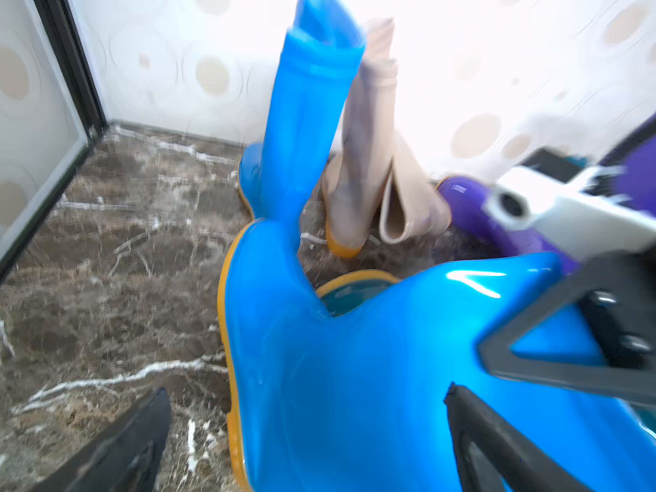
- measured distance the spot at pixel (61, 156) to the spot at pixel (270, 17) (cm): 41.2
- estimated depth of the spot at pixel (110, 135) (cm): 44.9
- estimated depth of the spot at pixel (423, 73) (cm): 52.6
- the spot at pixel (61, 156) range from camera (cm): 43.4
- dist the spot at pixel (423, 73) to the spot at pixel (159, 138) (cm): 49.9
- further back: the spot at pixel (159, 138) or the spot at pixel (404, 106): spot at pixel (404, 106)
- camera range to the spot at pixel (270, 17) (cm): 42.8
